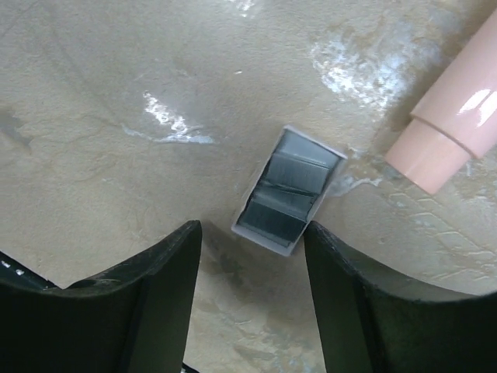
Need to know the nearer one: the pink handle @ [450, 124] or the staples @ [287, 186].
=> the pink handle
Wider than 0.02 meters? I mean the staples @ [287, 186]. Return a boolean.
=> true
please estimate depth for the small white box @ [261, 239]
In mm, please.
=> approx. 155 millimeters
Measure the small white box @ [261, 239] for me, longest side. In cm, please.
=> approx. 5.8 centimeters
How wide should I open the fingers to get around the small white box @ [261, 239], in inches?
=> approx. 1.3 inches
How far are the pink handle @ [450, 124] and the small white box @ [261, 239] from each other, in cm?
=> approx. 9.5 centimeters
